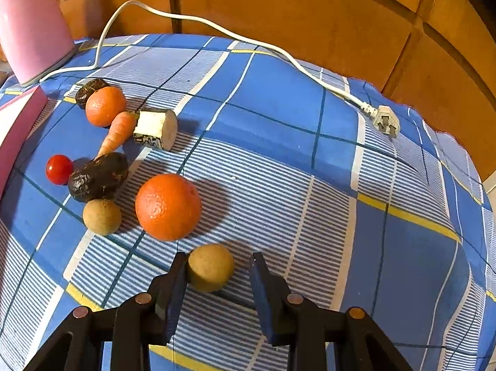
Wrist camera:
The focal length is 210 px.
- Would a gripper nudging the blue plaid cloth at 375,222 straight to the image's vertical midline push it left or right?
= left
- Scrolling through this picture from its upper end, which of the big orange at 168,204 or the tan round fruit at 210,262 do you come across first?
= the big orange
